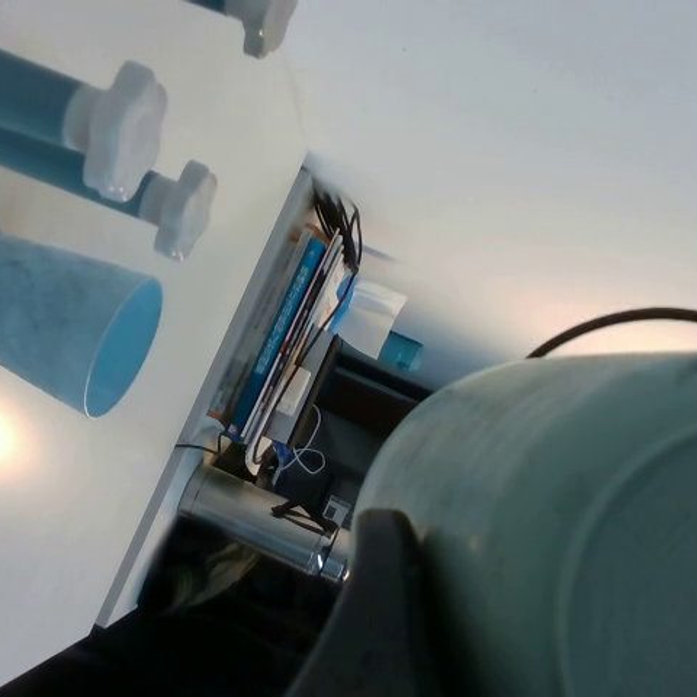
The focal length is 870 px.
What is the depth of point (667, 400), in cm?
8.5
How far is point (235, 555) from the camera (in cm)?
68.8
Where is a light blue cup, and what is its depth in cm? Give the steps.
Pixel: (63, 318)
Edges: (18, 375), (79, 255)
Size in pixels = √((79 - 18)² + (375 - 255)²) = 135 px
Physical size ≈ 4.8 cm
Depth = focal length · physical size / size in pixels = 870 · 4.8 / 135 = 30.9 cm
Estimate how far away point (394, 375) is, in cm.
96.5
